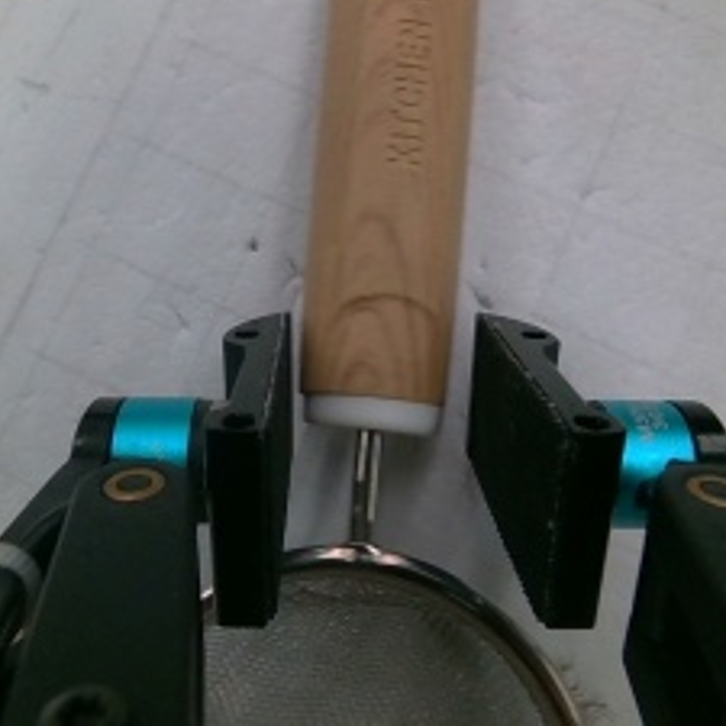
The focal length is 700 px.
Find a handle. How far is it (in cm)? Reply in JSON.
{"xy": [404, 4], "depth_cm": 9.0}
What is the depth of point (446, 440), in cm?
11.0
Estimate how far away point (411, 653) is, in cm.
9.5
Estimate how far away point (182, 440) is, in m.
0.072
